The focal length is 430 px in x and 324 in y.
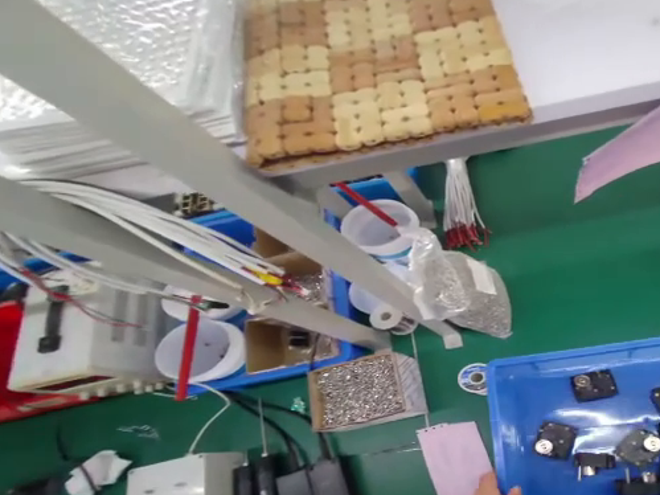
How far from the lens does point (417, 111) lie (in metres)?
0.32

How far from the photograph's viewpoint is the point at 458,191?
84.7cm

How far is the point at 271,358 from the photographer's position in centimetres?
84.8

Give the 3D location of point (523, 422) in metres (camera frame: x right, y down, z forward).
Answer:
(0.240, 0.327, 0.533)

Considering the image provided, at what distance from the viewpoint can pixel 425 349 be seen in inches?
28.37

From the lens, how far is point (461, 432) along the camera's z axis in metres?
0.60

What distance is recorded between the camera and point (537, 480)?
481 millimetres

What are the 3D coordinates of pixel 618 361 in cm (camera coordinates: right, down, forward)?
(38.2, 20.6, 50.6)

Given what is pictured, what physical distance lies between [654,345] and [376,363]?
0.42 meters

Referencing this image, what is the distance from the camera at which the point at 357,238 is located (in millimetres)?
843

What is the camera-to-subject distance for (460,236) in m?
0.79

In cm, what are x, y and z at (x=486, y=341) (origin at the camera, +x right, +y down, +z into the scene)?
(23.5, 20.4, 69.7)

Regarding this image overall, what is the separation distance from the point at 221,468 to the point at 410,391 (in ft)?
1.07

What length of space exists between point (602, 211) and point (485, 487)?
2.130 feet

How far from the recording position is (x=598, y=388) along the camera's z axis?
19.88 inches
